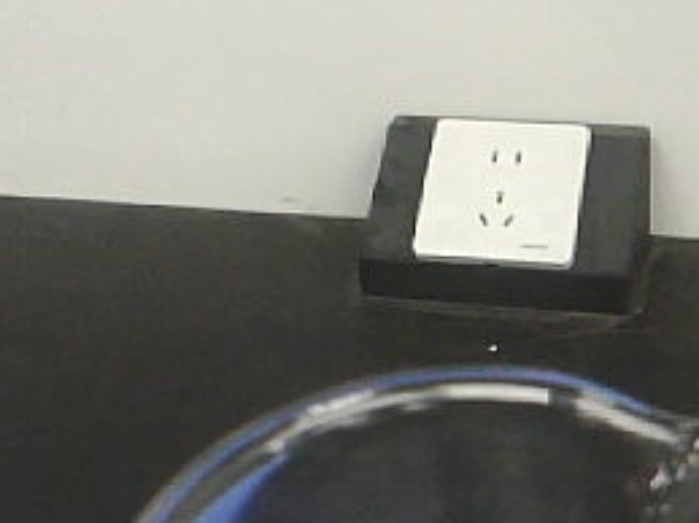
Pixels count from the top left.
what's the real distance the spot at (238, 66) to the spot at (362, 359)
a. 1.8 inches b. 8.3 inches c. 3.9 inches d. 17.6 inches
b. 8.3 inches
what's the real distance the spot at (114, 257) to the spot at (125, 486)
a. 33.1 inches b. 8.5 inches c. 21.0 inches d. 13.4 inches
b. 8.5 inches
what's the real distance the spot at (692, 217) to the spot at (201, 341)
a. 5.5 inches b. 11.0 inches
b. 11.0 inches
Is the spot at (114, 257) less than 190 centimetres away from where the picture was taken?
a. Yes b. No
a. Yes
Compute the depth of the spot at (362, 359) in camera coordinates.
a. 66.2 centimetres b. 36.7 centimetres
a. 66.2 centimetres
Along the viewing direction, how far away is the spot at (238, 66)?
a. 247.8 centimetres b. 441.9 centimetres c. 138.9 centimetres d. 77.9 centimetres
d. 77.9 centimetres
